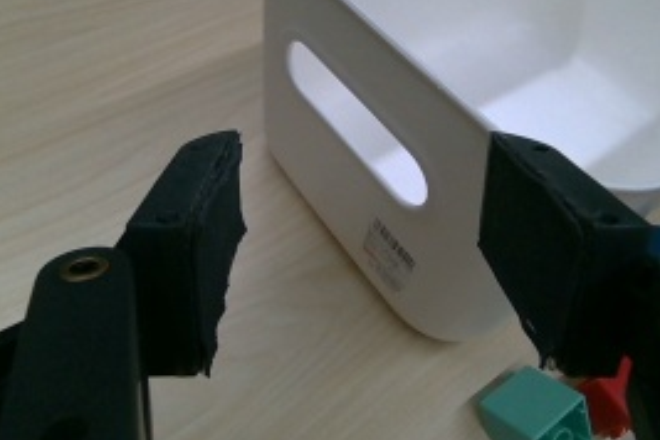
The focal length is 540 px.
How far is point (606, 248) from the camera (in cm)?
7.1
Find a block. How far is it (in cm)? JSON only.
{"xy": [532, 411], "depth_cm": 21.7}
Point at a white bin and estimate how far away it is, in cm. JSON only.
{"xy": [480, 8], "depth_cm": 38.0}
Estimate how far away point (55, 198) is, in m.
0.28
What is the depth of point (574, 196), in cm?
7.8
